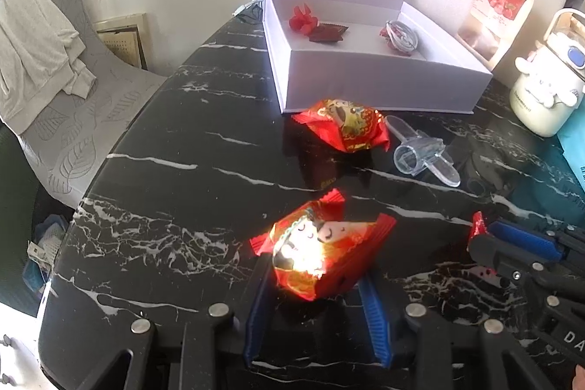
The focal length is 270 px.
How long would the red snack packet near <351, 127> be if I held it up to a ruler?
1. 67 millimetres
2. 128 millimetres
1
